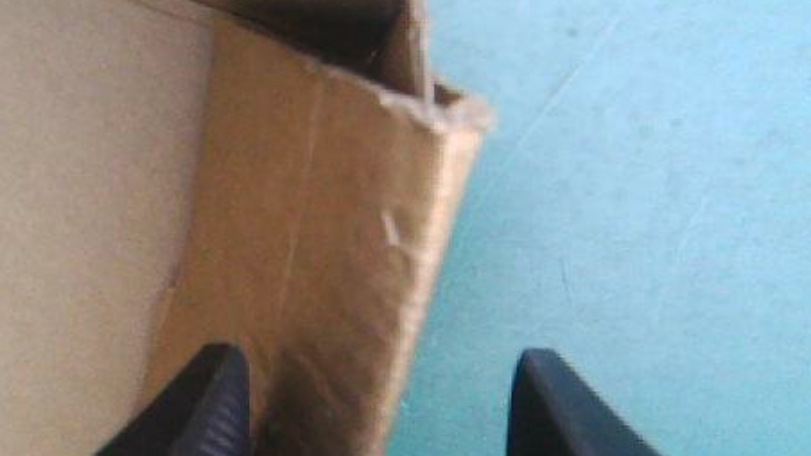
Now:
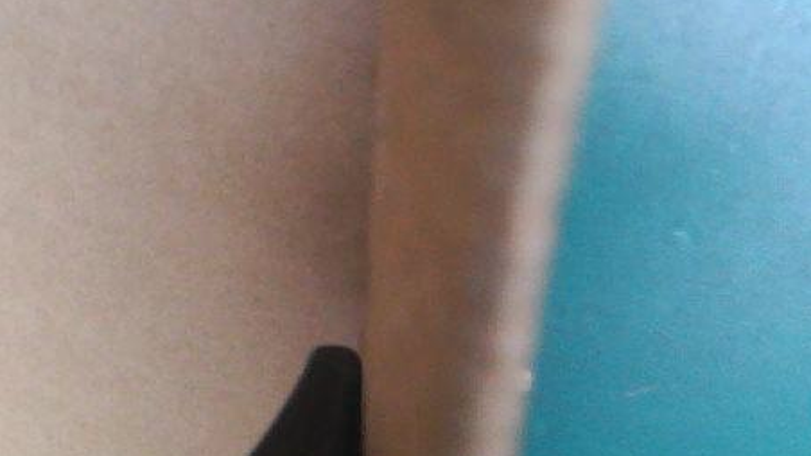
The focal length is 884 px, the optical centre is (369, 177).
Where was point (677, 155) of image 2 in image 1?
hidden
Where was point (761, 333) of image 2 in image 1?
out of view
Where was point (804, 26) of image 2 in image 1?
[474, 272]
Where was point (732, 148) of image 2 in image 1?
[437, 346]
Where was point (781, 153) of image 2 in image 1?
[466, 350]
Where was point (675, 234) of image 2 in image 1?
[404, 404]
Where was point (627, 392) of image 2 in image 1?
out of view
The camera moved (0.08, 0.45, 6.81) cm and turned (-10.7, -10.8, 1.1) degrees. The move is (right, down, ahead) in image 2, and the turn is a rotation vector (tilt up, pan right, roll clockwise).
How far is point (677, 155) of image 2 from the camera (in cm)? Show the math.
In image 1: hidden, so can't triangulate
Depth ≈ 12.9 cm
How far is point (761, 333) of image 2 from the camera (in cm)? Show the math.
In image 1: out of view, so can't triangulate
Depth ≈ 13.7 cm
